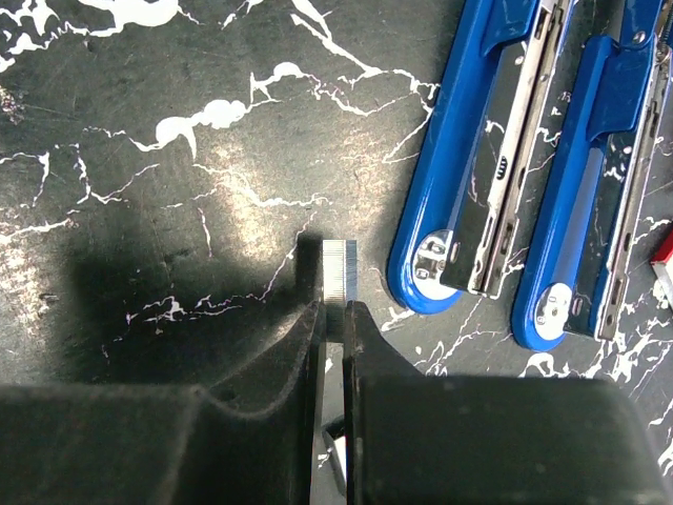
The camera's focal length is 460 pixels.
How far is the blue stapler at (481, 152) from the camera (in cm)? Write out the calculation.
Actual size ≈ 3.9 cm
Edges: (424, 138), (525, 164)
Apparent size = √((525 − 424)² + (164 − 138)²) = 104 px
Depth = focal length × actual size / apparent size = 460 × 3.9 / 104 = 17.2 cm
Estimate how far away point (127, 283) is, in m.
0.138
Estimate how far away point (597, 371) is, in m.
0.262
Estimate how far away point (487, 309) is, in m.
0.211
